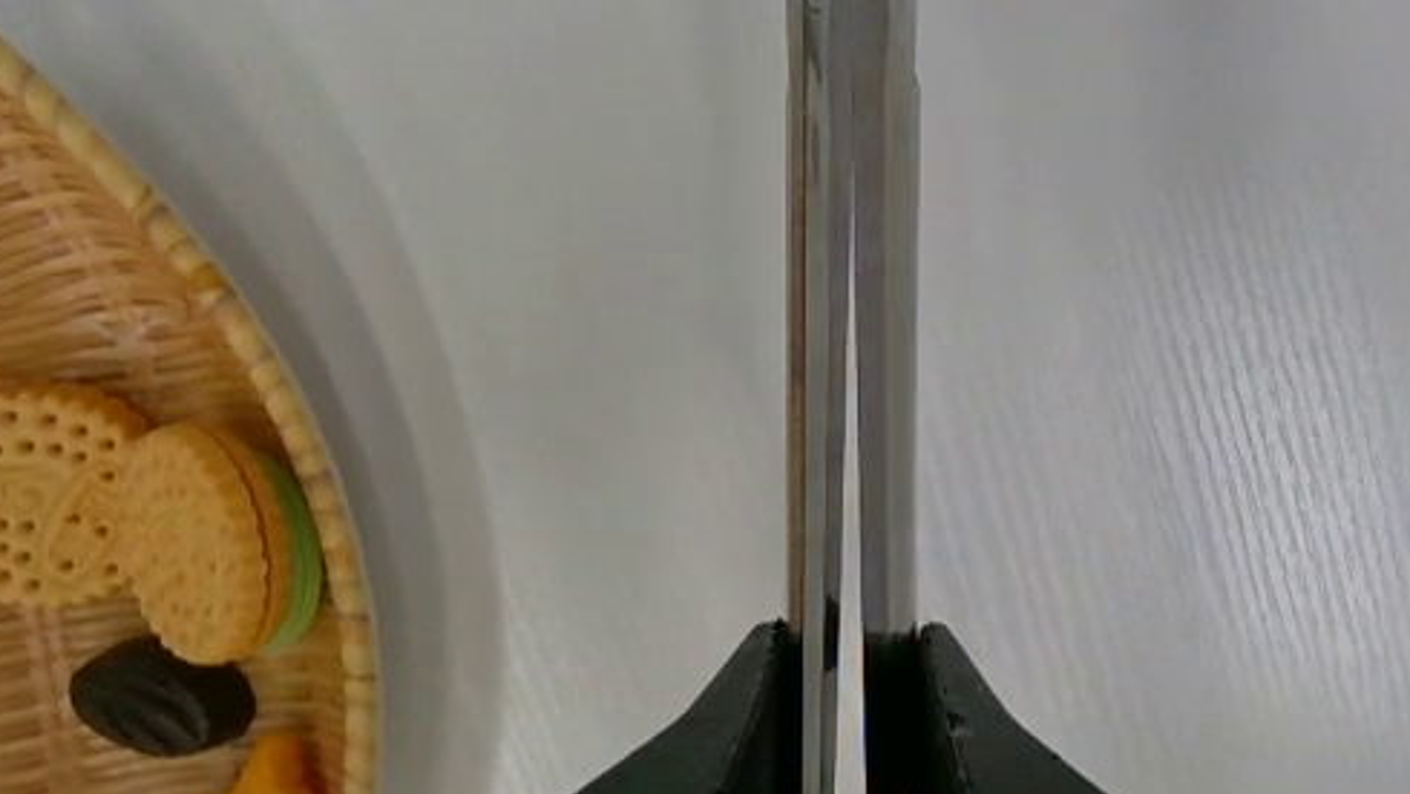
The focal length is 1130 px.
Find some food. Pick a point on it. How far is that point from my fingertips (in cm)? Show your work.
Where the fingertips would meet: pixel (849, 646), depth ≈ 14.9 cm
Food: pixel (44, 453), depth ≈ 23.3 cm
Ahead = object depth - fingertip depth = 23.3 - 14.9 = 8.4 cm
Right of the fingertips ≈ -17.0 cm
Down from the fingertips ≈ -2.9 cm
Straight-line distance = sqrt(ahead^2 + right^2 + down^2) = sqrt(8.4^2 + (-17.0)^2 + (-2.9)^2) = 19.2 cm
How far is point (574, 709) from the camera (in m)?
0.258
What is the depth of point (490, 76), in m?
0.242
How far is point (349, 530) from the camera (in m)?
0.228
